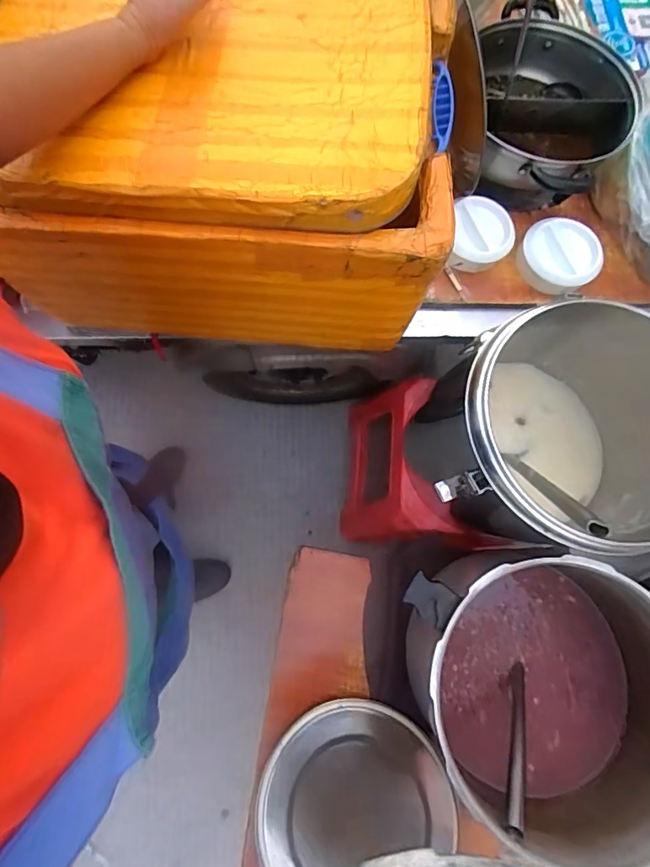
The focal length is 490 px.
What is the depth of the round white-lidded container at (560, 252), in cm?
81.6
